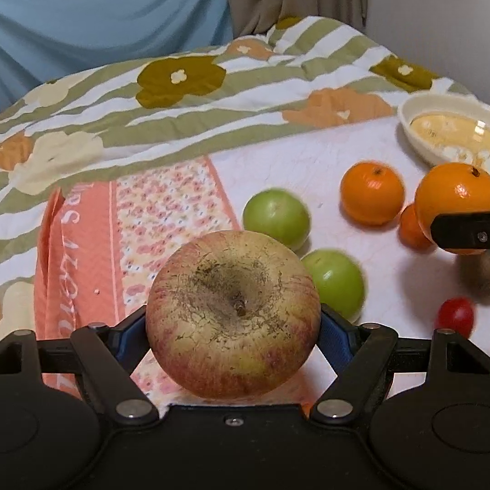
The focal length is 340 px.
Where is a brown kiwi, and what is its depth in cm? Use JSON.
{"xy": [484, 277], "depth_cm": 19.9}
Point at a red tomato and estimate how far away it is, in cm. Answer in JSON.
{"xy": [455, 316], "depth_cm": 18.9}
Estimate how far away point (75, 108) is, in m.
0.903
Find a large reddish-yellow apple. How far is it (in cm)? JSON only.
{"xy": [233, 314], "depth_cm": 11.3}
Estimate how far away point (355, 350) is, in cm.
10.0
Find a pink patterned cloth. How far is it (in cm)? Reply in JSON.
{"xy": [131, 236], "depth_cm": 30.2}
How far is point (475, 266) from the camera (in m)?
0.207
